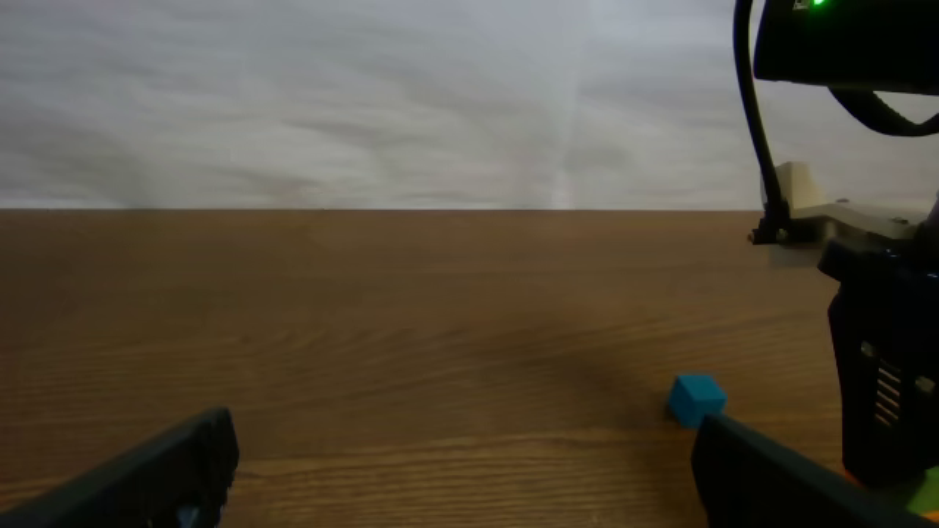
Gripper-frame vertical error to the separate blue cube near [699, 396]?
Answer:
It's 155 mm down.
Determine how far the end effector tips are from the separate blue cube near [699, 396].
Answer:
I'd put it at 292 mm.
